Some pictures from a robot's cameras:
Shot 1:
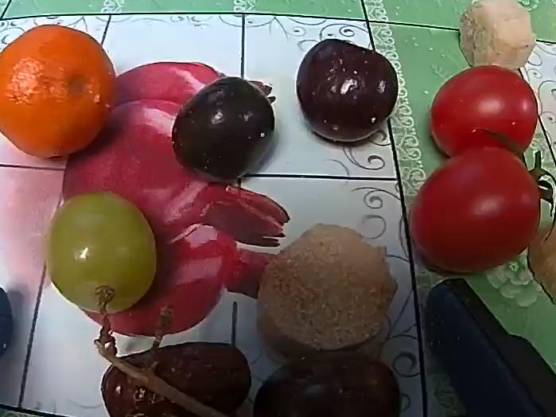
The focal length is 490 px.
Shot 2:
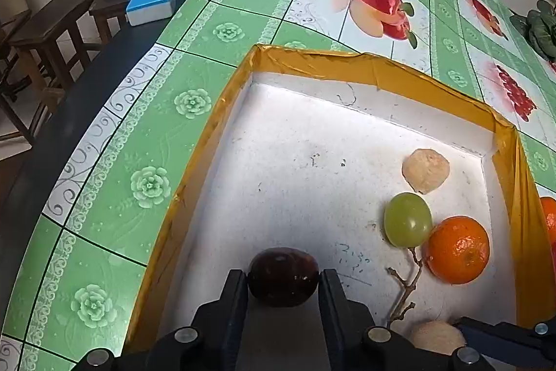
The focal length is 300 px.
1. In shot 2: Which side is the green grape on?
right
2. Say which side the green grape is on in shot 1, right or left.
left
